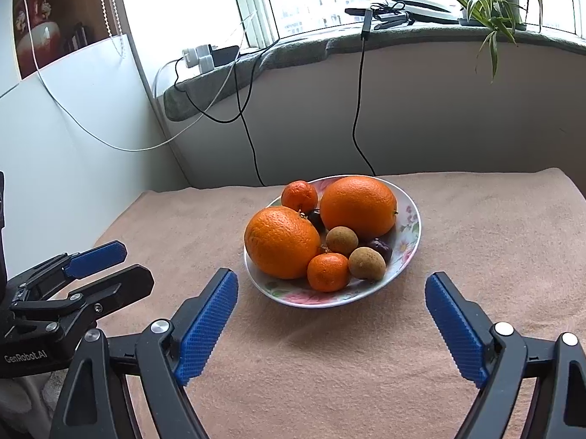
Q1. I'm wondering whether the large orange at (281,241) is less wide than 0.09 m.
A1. Yes

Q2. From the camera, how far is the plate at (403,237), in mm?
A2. 239 mm

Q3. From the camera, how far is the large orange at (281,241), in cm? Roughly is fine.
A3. 21 cm

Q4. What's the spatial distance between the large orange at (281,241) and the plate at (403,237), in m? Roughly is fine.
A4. 0.11 m

